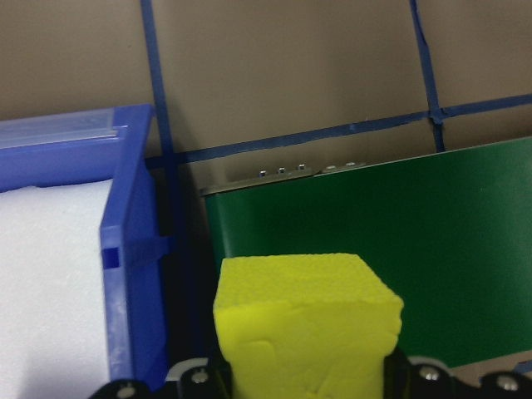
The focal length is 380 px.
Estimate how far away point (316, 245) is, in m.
0.272
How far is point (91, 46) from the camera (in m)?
0.343
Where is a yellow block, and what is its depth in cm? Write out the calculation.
Location: (309, 323)
Edges: (216, 326), (400, 326)
Size in the image = 400 - 216 = 184 px
Physical size ≈ 6.5 cm
Distance = focal length · physical size / size in the image = 380 · 6.5 / 184 = 13.4 cm
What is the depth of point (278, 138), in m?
0.346
